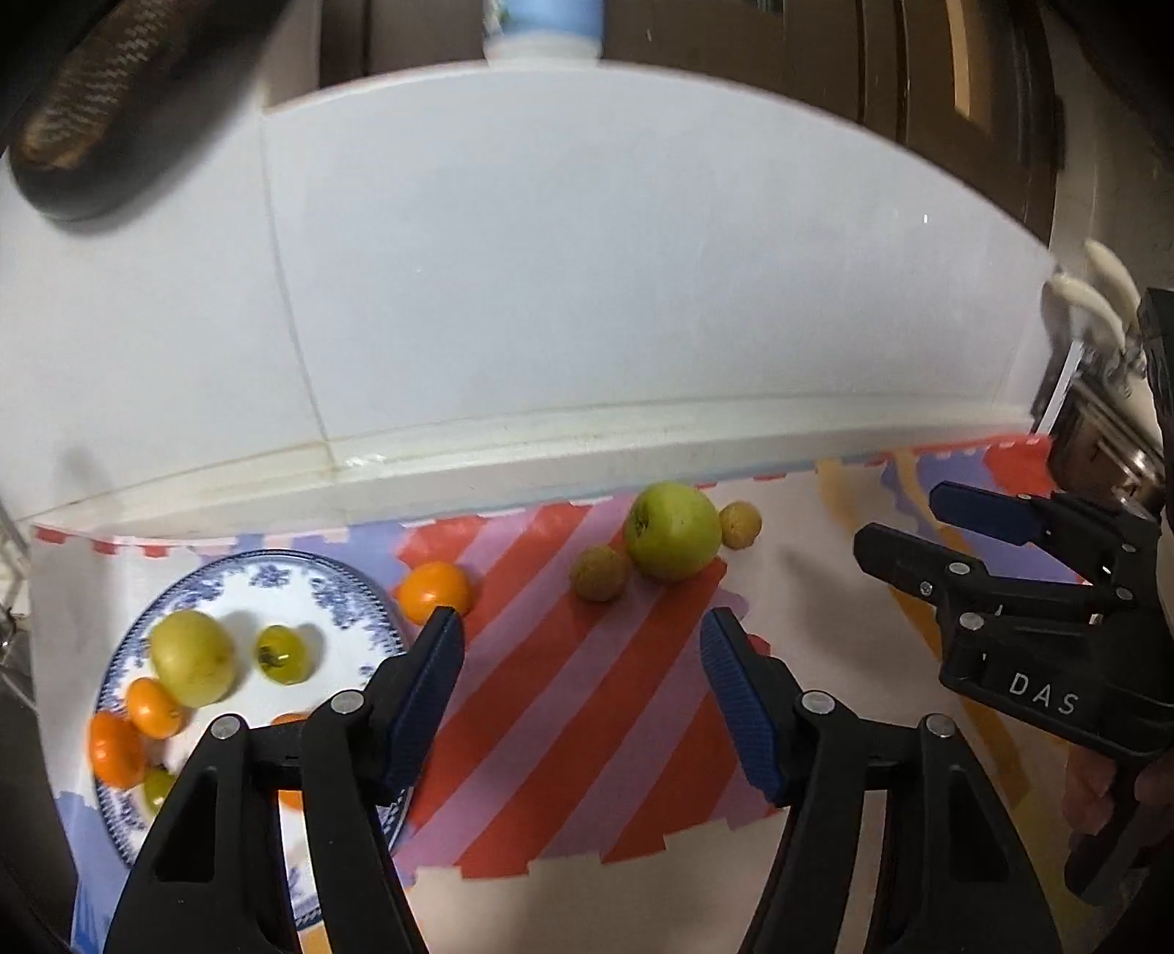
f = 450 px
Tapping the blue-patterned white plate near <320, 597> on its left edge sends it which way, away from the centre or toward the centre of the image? toward the centre
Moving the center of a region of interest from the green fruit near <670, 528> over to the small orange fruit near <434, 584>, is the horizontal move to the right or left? left
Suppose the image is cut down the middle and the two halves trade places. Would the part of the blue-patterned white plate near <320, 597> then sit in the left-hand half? no
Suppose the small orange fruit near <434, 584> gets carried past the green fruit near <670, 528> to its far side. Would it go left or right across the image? right
